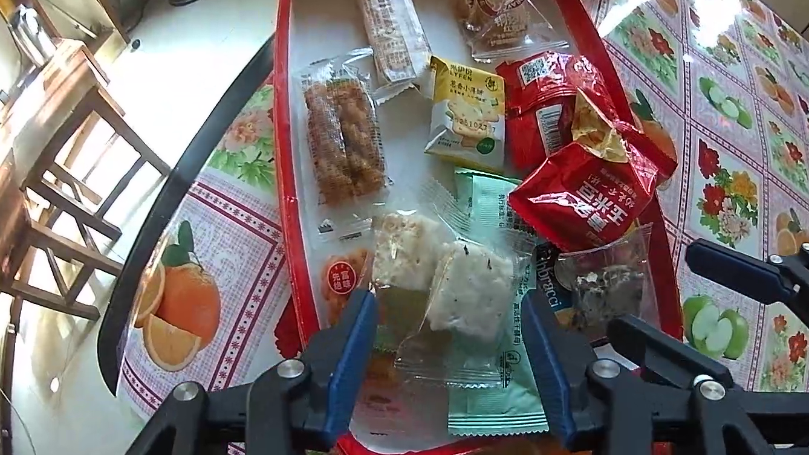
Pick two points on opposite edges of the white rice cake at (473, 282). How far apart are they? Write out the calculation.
Real span ≈ 3.6 cm
Endpoints: (461, 333), (483, 246)
Span in the image = sqrt((483 - 461)^2 + (333 - 246)^2) = 90 px
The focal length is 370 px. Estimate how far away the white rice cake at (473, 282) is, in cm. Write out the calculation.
Distance from the camera = focal length * real span / span in the image = 370 * 3.6 / 90 = 14.8 cm
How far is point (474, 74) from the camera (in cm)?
19.8
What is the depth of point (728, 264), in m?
0.133
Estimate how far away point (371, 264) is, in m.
0.149
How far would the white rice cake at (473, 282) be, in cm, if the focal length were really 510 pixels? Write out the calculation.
Distance from the camera = focal length * real span / span in the image = 510 * 3.6 / 90 = 20.4 cm
